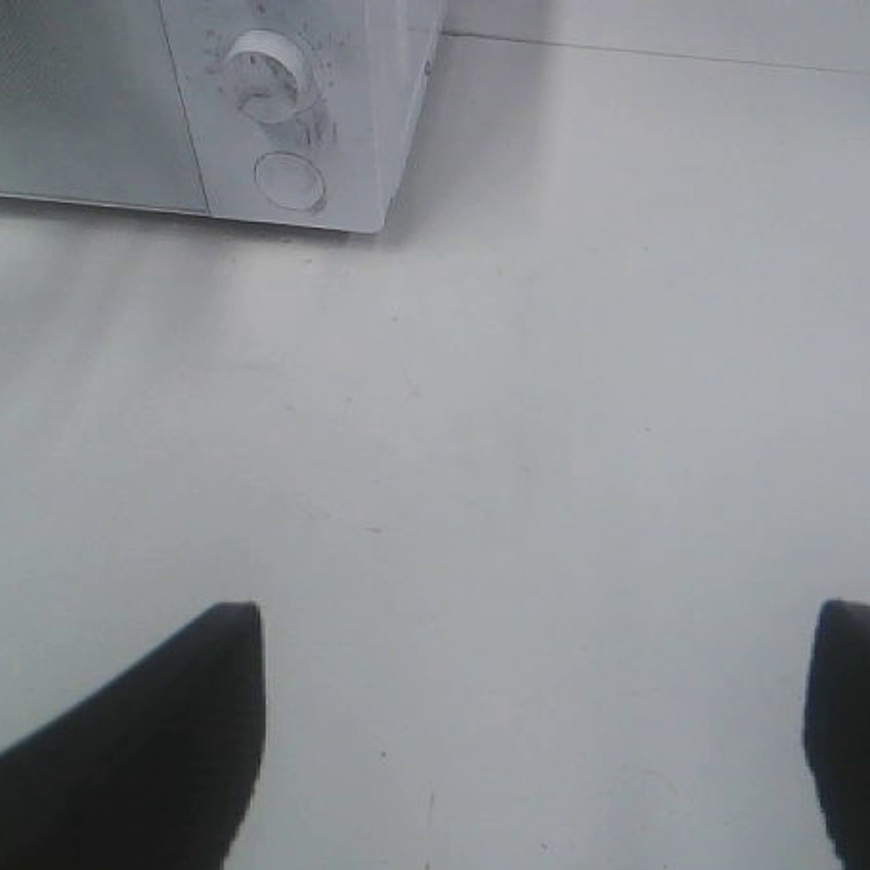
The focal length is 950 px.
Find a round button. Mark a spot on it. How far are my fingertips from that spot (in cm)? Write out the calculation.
Where the fingertips would meet: at (542, 670), depth: about 12.0 cm
Round button: at (266, 67), depth: about 42.6 cm
Ahead = object depth - fingertip depth = 42.6 - 12.0 = 30.6 cm
Right of the fingertips: about -12.2 cm
Down from the fingertips: about -18.8 cm
Total distance = sqrt(ahead^2 + right^2 + down^2) = sqrt(30.6^2 + (-12.2)^2 + (-18.8)^2) = 37.9 cm
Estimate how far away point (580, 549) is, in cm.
41.8
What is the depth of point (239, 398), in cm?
46.0
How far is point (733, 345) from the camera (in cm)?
50.6
